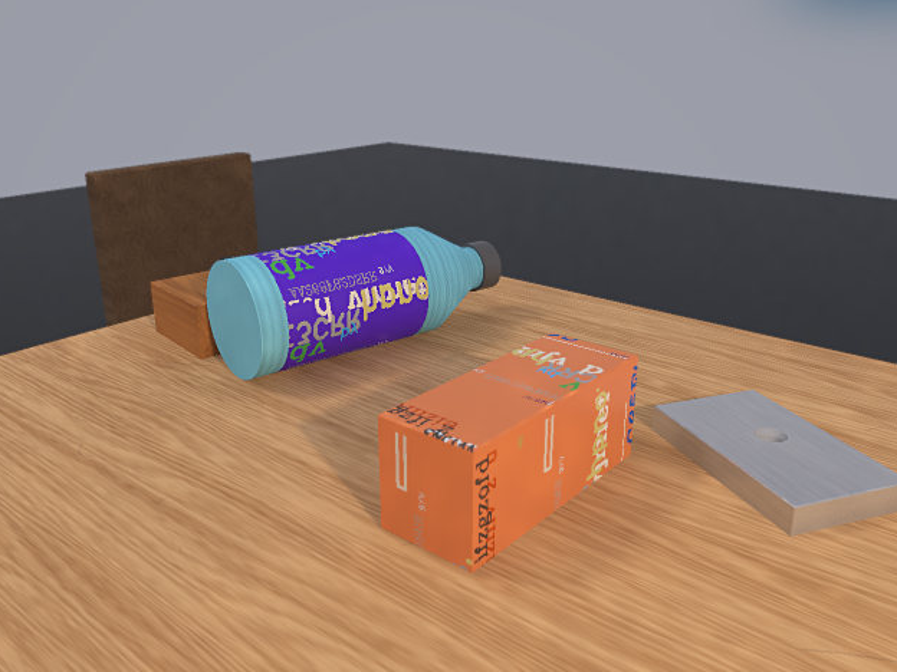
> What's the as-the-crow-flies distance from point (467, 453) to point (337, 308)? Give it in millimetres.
182
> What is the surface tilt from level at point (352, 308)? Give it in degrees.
83
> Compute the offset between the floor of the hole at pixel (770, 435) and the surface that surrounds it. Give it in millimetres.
3
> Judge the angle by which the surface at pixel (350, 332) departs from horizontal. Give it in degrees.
71
